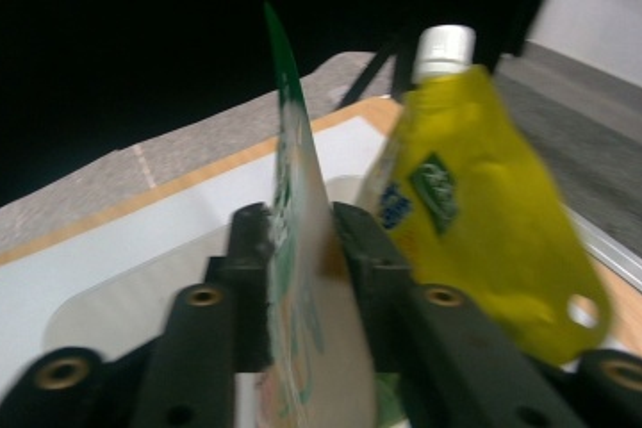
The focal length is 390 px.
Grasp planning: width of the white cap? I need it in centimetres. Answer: Looks like 2.2 cm.
